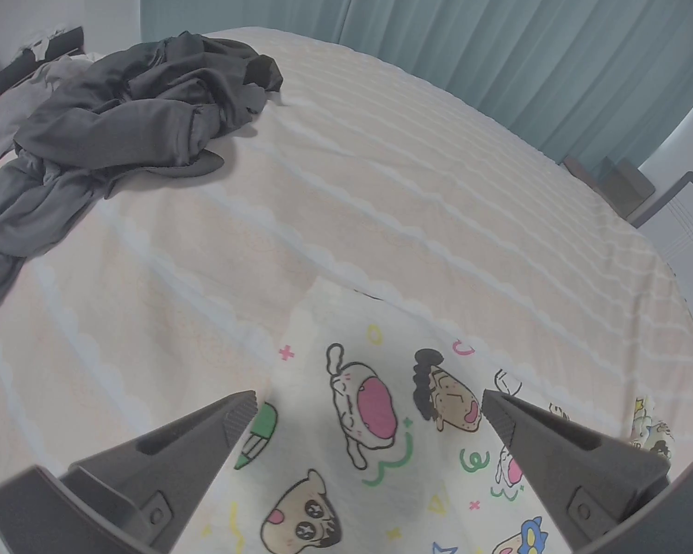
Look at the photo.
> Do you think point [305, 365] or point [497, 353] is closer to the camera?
Point [305, 365].
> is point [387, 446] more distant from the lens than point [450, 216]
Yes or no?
No.
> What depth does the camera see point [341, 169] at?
25.0 centimetres.
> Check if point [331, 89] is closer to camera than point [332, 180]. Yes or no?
No.
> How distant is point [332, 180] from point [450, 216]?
13.8 centimetres.
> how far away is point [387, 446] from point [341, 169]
25.0 centimetres.
